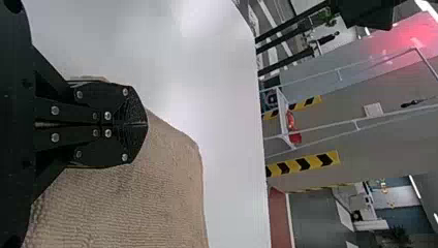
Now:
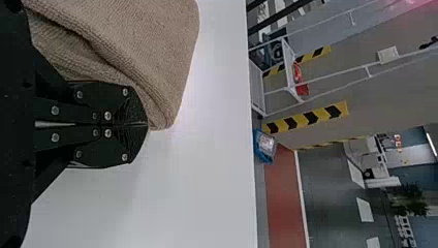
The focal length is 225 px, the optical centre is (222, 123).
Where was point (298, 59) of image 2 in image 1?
[290, 106]
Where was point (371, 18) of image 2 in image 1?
[357, 75]
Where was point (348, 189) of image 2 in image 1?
[338, 232]
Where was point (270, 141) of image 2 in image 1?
hidden
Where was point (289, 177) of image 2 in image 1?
[281, 221]
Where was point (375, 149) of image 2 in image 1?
[362, 190]
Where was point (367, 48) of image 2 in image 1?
[354, 101]
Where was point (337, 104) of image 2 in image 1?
[328, 153]
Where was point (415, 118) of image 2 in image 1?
[401, 169]
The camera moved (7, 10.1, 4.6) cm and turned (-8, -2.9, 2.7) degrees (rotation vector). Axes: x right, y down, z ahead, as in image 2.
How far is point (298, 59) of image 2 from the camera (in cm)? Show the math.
In image 1: (290, 106)
Lens distortion: small
Without the rotation = (290, 106) rotated by (8, 2.9, -2.7) degrees = (303, 70)
Shift in y = 70 - 59 = 11 px
Pixels from centre = 70 - 123 = -53 px
Depth = (focal length * move down - pixels from centre * move ahead) / shift = (225 * 10.1 - (-53) * 4.6) / 11 = (2272.5 - (-243.8)) / 11 = 2516.3 / 11 = 228.8 cm
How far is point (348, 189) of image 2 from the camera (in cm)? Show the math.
In image 1: (338, 232)
Lens distortion: small
Without the rotation = (338, 232) rotated by (8, 2.9, -2.7) degrees = (350, 192)
Shift in y = 192 - 189 = 3 px, too small to triangulate
Depth by eye ≈ 499.1 cm
